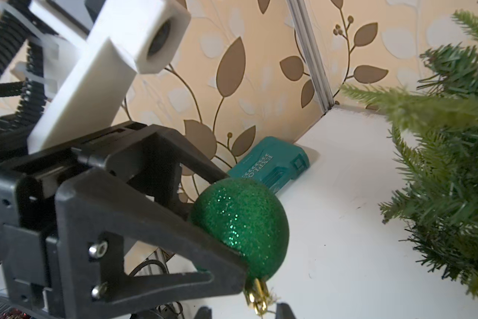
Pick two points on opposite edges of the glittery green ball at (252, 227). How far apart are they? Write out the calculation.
True size: about 5.6 cm
Opposite edges: (209, 186), (284, 258)
Size in the image = sqrt((284 - 209)^2 + (258 - 186)^2) = 104 px
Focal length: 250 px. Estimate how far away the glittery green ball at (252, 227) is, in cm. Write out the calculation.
Distance = focal length * true size / size in the image = 250 * 5.6 / 104 = 13.5 cm
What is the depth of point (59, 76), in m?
0.12
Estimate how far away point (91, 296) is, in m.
0.12
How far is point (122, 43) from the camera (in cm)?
10.9
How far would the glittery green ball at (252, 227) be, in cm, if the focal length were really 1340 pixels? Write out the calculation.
Distance = focal length * true size / size in the image = 1340 * 5.6 / 104 = 72.2 cm
